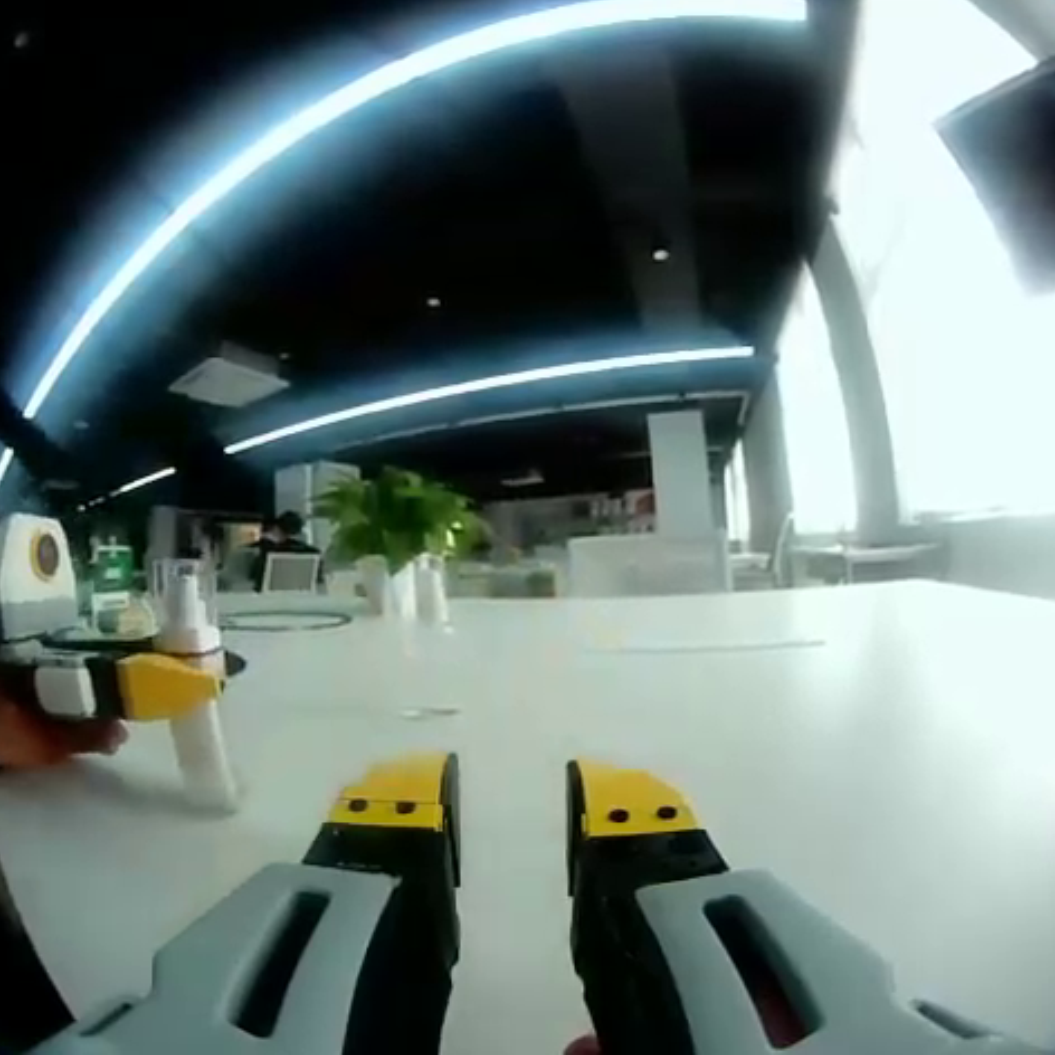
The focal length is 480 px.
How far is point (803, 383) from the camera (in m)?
2.967
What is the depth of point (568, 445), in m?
5.046
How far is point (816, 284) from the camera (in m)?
2.245
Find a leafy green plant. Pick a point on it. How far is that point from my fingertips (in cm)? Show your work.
Where the fingertips would meet: pixel (568, 729), depth ≈ 12.8 cm
Leafy green plant: pixel (398, 517), depth ≈ 91.7 cm
Ahead = object depth - fingertip depth = 91.7 - 12.8 = 78.9 cm
Right of the fingertips ≈ -26.9 cm
Down from the fingertips ≈ -9.2 cm
Straight-line distance = sqrt(ahead^2 + right^2 + down^2) = sqrt(78.9^2 + (-26.9)^2 + (-9.2)^2) = 83.9 cm
